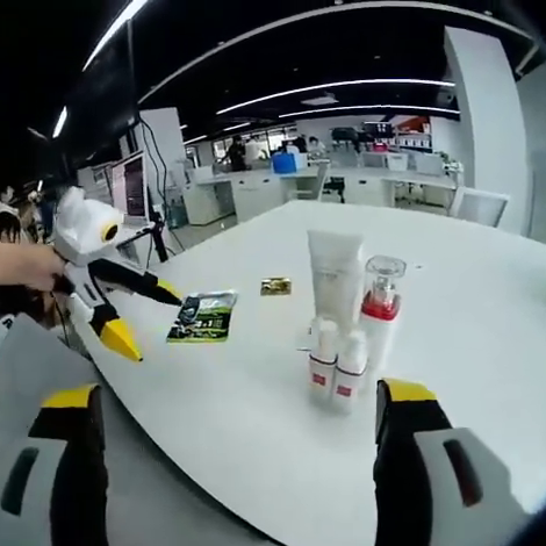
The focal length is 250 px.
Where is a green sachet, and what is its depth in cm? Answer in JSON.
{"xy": [203, 316], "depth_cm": 47.4}
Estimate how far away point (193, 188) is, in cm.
368.9
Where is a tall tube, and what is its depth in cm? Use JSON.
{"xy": [335, 277], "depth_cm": 24.3}
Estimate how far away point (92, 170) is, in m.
3.95
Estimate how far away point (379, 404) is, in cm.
8.5
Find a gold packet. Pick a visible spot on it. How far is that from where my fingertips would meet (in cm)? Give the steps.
Where the fingertips would meet: at (259, 378), depth ~ 12.8 cm
Gold packet: at (275, 286), depth ~ 53.0 cm
Forward = object depth - fingertip depth = 53.0 - 12.8 = 40.2 cm
Right of the fingertips ~ 6.9 cm
Down from the fingertips ~ -3.9 cm
Distance = sqrt(forward**2 + right**2 + down**2) = sqrt(40.2**2 + 6.9**2 + (-3.9)**2) = 41.0 cm
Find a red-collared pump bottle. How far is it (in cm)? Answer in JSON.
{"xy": [380, 304], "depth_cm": 20.7}
